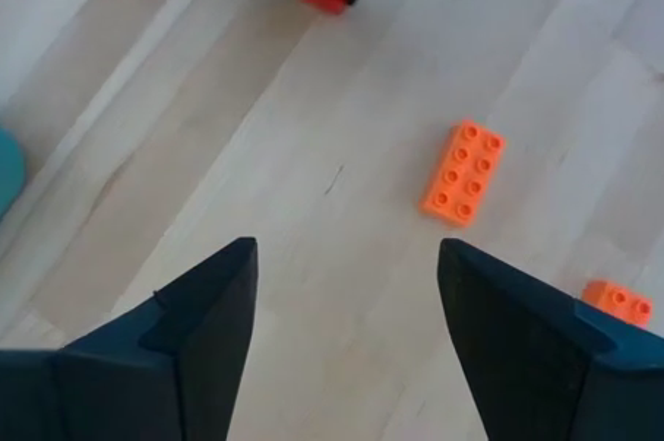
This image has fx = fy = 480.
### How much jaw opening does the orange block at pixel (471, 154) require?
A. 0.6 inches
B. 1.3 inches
B

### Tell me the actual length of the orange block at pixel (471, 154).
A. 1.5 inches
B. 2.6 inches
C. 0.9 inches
B

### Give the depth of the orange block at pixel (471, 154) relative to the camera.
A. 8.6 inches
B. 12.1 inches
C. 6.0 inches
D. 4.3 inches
B

